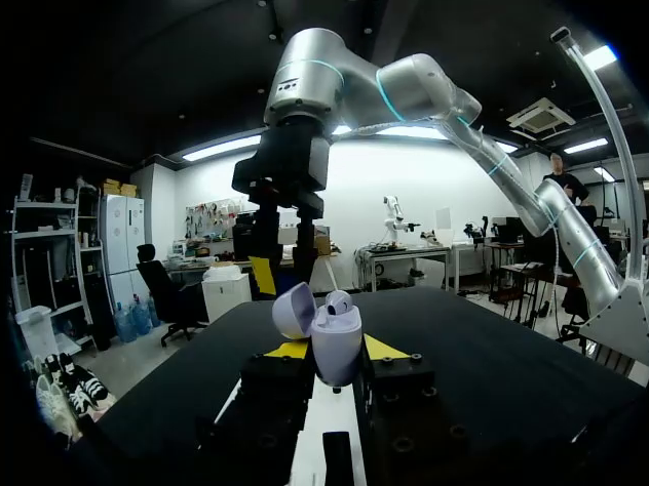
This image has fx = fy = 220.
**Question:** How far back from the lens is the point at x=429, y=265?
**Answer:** Estimated at 2.768 m.

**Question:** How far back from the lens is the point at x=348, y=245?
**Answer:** Estimated at 3.118 m.

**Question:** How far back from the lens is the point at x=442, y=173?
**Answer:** Estimated at 3.055 m.

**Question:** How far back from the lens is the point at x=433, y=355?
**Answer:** Estimated at 0.276 m.

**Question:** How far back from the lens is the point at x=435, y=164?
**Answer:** Estimated at 3.069 m.

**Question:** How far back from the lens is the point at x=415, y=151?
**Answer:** Estimated at 3.106 m.

